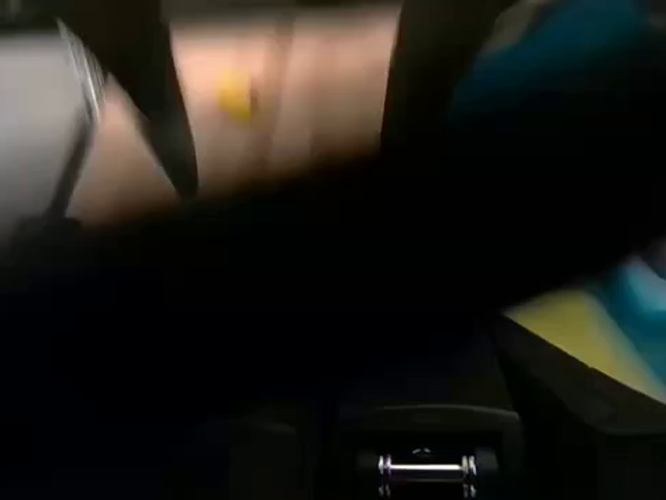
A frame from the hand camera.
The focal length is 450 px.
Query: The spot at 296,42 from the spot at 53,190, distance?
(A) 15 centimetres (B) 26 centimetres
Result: B
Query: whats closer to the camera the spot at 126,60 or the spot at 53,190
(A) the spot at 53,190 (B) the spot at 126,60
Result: B
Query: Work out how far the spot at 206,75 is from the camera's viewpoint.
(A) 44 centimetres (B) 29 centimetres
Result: A
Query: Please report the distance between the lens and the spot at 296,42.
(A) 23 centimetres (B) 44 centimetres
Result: B
